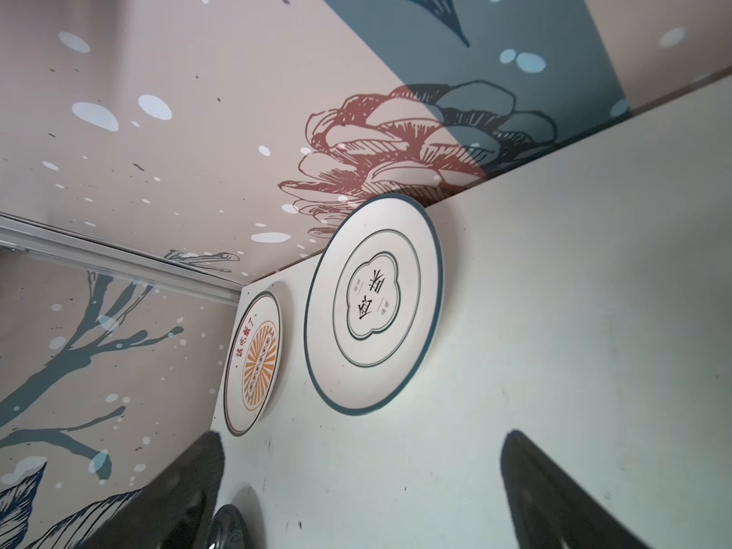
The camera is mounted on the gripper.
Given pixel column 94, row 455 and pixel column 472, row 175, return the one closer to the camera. pixel column 472, row 175
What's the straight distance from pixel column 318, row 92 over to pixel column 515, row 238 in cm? 15.6 cm
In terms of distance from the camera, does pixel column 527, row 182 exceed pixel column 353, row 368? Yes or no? no
